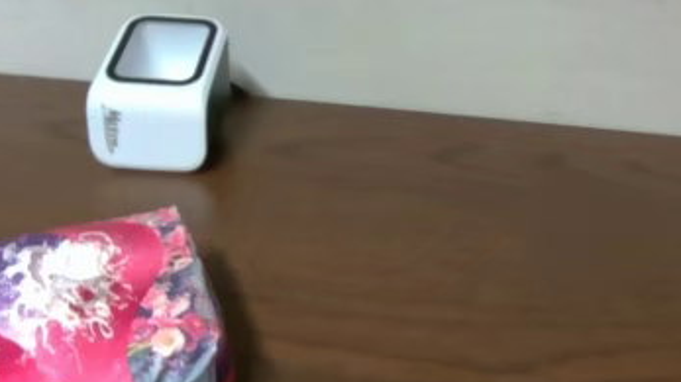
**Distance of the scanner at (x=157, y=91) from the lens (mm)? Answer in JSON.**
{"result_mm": 476}

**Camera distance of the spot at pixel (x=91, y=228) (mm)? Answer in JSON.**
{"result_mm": 327}

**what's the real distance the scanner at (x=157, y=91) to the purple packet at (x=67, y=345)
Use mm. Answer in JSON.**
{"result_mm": 260}

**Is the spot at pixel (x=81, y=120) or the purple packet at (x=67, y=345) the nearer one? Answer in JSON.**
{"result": "purple packet at (x=67, y=345)"}

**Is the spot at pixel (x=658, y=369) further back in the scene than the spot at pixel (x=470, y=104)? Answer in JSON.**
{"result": false}

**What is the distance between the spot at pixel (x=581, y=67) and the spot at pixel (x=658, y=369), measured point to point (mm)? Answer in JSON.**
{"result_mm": 327}

